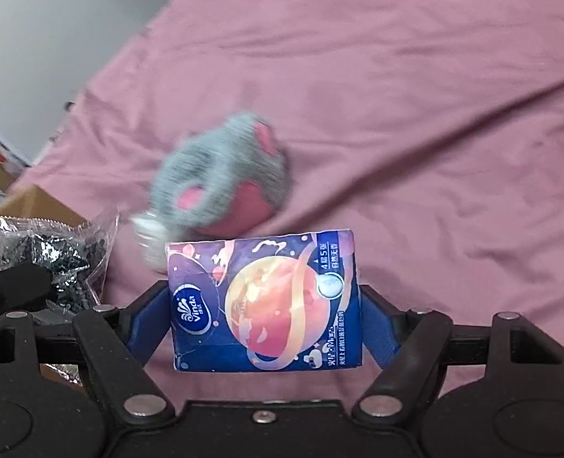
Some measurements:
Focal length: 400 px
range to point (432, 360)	7.3 cm.
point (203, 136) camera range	26.5 cm.
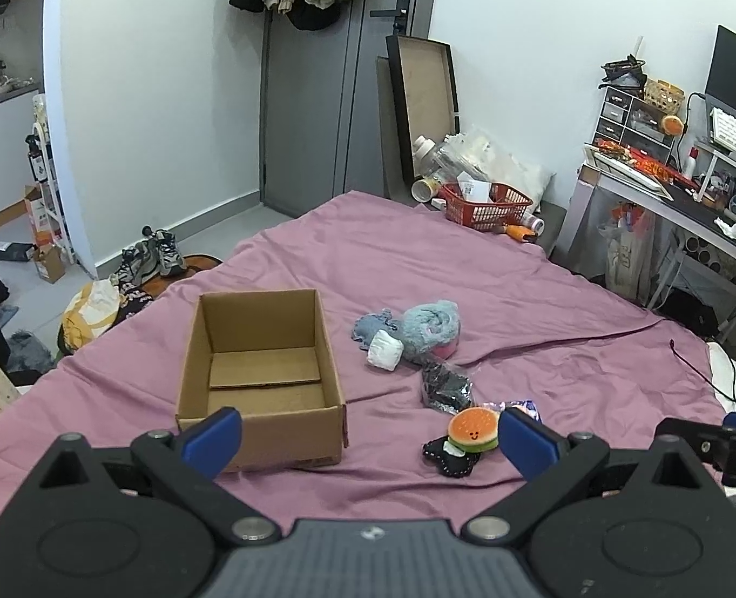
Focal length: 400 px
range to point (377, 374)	50.8 cm.
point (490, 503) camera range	36.3 cm.
